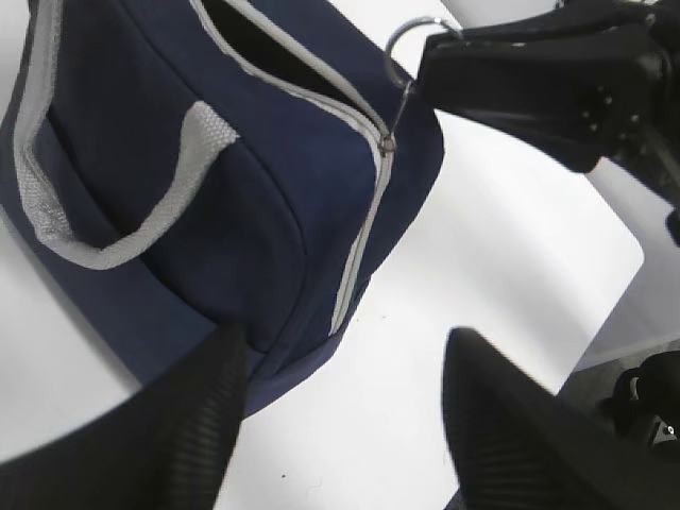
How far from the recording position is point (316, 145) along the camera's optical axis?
19.0 centimetres

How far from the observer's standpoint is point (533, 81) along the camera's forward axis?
0.180m

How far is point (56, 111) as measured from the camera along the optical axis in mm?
242

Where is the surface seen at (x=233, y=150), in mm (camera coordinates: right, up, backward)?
(-37, 31, -184)

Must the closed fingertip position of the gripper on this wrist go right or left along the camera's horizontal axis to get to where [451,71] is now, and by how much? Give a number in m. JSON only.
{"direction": "right", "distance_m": 0.037}

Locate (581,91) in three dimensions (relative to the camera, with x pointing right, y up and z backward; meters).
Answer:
(0.081, 0.049, -0.177)

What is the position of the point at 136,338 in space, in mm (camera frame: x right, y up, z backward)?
(-113, -56, -294)

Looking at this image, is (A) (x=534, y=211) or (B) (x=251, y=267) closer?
(B) (x=251, y=267)

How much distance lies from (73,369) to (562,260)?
453mm

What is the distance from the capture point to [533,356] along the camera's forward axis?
466 mm

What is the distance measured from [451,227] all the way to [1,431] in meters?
0.376

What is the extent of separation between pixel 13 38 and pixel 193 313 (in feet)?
0.959

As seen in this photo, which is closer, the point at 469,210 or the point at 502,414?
the point at 502,414

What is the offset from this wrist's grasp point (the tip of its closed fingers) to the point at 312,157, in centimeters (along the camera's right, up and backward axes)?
(-1.2, 6.1, -6.7)

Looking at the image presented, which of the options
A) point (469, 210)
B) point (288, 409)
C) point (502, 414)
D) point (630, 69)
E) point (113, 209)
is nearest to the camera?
point (502, 414)

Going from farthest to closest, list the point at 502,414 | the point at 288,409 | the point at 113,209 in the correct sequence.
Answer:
the point at 288,409
the point at 113,209
the point at 502,414

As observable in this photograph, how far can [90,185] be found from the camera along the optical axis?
9.82 inches

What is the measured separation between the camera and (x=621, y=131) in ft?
0.587

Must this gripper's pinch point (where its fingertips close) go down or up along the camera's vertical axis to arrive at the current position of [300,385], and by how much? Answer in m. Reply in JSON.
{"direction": "down", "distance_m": 0.071}

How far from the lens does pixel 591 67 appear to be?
171mm

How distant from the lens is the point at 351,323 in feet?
1.324

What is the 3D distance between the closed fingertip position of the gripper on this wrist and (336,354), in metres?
0.271

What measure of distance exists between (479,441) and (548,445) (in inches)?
1.01

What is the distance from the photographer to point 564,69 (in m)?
0.175

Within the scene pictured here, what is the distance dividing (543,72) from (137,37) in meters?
0.144

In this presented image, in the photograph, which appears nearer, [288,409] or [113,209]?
[113,209]

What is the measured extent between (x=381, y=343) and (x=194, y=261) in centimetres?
21.6
